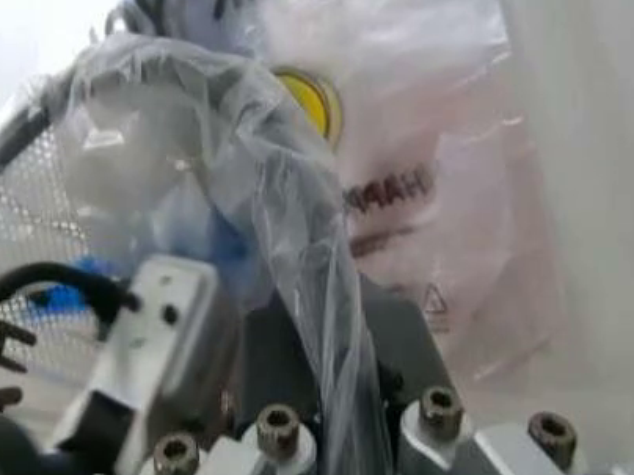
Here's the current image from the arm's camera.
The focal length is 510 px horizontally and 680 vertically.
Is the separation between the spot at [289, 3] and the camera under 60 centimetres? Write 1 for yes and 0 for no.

1

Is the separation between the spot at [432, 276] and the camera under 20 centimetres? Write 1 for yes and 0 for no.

0

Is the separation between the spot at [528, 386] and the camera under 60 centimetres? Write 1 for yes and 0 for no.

1

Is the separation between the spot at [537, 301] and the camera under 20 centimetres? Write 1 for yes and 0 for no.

0

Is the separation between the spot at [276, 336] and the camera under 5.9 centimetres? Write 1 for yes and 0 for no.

0

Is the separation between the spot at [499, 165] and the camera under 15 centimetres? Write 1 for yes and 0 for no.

0

